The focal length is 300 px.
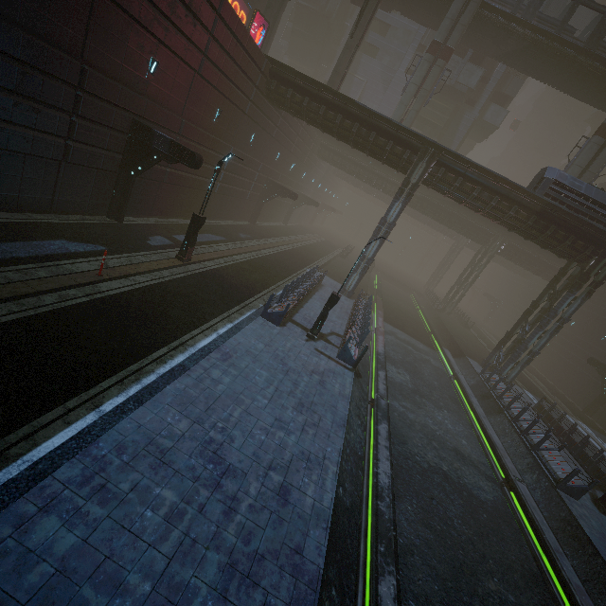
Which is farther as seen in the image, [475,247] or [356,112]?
[475,247]

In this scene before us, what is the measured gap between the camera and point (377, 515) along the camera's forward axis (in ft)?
26.0

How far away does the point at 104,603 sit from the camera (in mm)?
4102

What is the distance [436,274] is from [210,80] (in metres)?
48.9

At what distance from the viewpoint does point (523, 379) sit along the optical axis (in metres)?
29.7

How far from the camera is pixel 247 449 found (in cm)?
735

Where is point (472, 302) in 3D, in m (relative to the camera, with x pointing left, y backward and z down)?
(-38.56, -68.75, -0.11)

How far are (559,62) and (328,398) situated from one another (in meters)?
38.5

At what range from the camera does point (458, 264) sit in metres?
75.4

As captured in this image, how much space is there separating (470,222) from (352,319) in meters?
30.1

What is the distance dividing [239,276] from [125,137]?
8.32m

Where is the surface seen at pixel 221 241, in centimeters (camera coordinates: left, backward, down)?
(575, -2128, -429)

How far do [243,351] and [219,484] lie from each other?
5033mm

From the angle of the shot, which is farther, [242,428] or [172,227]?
[172,227]

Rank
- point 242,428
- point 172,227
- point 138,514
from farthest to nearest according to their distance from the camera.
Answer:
point 172,227
point 242,428
point 138,514

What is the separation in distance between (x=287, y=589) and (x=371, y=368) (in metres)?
12.6

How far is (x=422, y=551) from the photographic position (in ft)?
28.0

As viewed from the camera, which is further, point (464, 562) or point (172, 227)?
point (172, 227)

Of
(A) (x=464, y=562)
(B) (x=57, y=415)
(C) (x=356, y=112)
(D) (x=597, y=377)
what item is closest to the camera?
(B) (x=57, y=415)

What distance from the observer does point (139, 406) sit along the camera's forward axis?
274 inches

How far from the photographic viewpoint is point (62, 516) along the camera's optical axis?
4664 millimetres

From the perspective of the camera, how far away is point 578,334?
36406 millimetres

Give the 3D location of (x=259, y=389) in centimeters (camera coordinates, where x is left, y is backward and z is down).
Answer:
(135, -948, 271)
